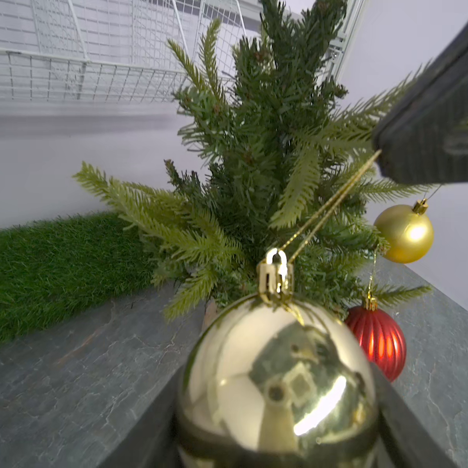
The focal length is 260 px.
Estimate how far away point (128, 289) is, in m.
0.41
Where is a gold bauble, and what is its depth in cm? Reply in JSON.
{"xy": [403, 223], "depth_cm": 25.7}
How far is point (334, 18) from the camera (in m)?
0.18
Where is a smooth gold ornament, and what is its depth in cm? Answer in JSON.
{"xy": [276, 398], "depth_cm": 6.1}
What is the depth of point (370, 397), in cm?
6.8
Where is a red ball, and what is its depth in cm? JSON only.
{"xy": [377, 332], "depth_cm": 18.5}
